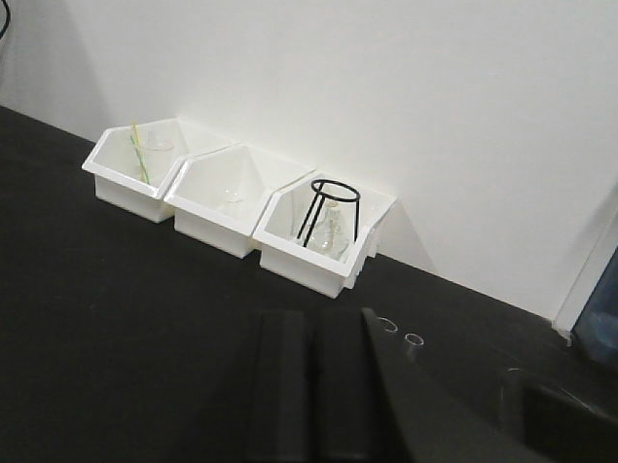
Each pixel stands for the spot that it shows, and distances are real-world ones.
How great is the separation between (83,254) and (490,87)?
0.648 meters

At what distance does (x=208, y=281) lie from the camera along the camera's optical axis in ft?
2.217

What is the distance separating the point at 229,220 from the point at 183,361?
24.8 cm

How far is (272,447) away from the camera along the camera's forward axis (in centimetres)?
7.0

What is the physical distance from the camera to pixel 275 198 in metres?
0.726

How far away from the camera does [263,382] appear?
0.283ft

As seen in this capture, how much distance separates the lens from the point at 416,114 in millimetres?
799

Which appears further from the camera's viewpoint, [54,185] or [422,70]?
[54,185]

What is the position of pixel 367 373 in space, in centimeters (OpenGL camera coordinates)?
(1.1, -2.7, -9.3)

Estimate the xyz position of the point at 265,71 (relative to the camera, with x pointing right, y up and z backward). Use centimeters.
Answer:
(-7.9, 29.2, -87.2)

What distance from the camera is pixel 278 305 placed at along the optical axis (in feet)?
2.173

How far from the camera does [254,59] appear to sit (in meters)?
0.872

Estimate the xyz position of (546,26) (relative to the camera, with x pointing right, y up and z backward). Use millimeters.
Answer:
(343, 297, -696)

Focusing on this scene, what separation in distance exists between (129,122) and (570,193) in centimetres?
84.5

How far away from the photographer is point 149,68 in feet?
3.152

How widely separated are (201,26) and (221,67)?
8.0 centimetres

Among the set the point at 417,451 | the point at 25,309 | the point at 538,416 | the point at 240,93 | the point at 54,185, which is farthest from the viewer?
the point at 240,93

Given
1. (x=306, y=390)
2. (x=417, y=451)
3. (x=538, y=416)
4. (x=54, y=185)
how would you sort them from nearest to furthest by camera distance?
(x=417, y=451) → (x=306, y=390) → (x=538, y=416) → (x=54, y=185)

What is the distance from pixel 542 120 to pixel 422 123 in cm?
17.8

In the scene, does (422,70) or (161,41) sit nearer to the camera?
(422,70)

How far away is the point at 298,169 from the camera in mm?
895

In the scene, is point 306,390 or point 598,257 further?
point 598,257

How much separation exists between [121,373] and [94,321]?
0.089m
